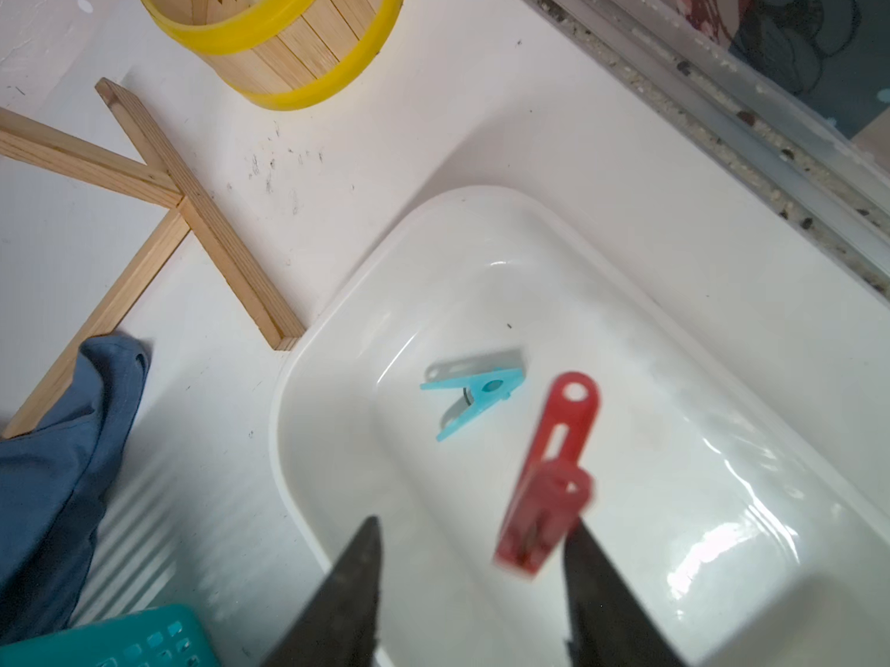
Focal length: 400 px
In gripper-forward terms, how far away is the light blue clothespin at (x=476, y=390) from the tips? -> It's 10.5 cm.
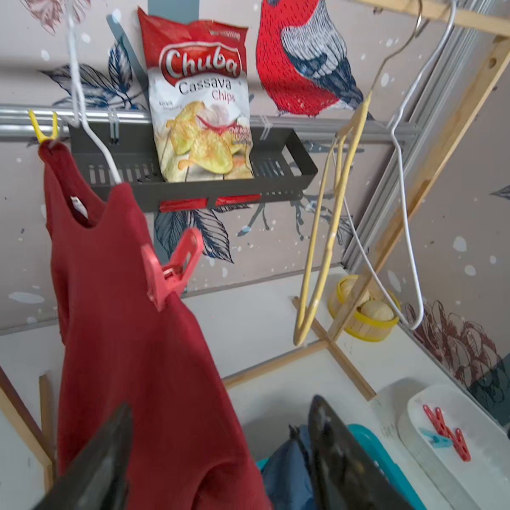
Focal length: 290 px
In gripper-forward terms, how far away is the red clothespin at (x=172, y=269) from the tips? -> It's 5.9 cm.
